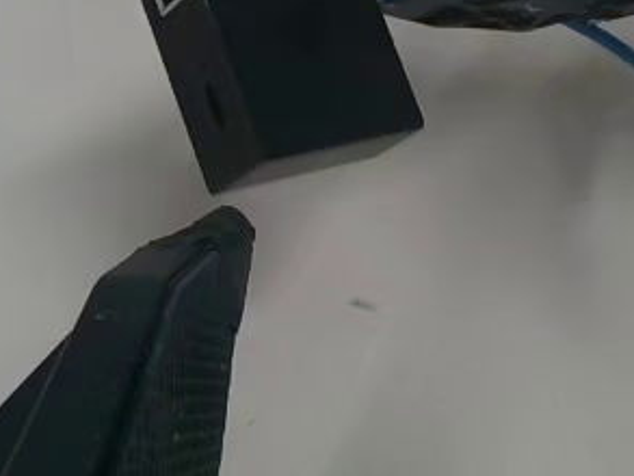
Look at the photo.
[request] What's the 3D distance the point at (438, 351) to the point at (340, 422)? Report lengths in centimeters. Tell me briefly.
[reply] Straight-line distance, the point at (438, 351) to the point at (340, 422): 3.7cm.
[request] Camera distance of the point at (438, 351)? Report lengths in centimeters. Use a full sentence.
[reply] The distance between the camera and the point at (438, 351) comes out to 22.6cm.
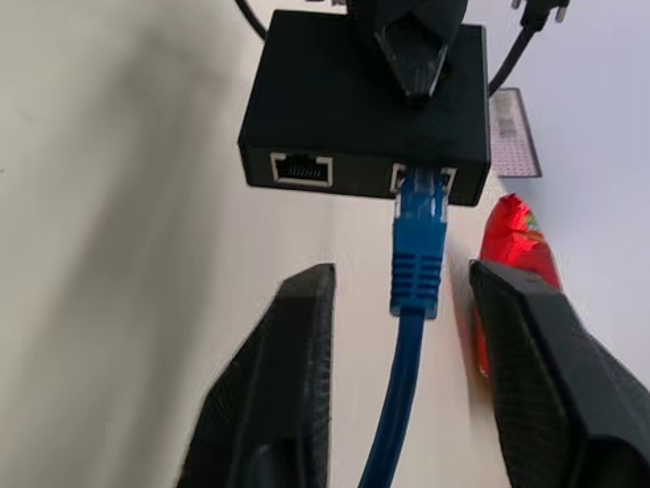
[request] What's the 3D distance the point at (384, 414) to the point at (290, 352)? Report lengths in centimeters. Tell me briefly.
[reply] Straight-line distance, the point at (384, 414) to the point at (290, 352): 4.1cm.
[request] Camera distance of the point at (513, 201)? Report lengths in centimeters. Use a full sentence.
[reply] The distance between the camera and the point at (513, 201) comes out to 46.0cm.
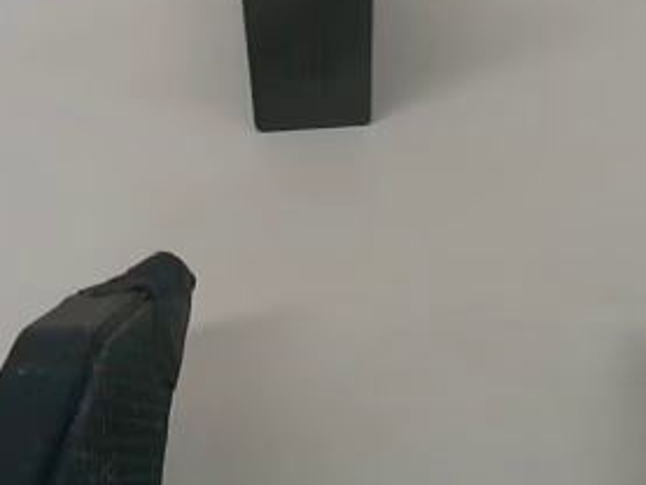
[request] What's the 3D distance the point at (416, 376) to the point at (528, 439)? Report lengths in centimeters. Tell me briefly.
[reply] Straight-line distance, the point at (416, 376) to the point at (528, 439): 1.6cm.
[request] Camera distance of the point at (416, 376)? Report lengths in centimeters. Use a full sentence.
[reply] The distance between the camera and the point at (416, 376) comes out to 11.6cm.
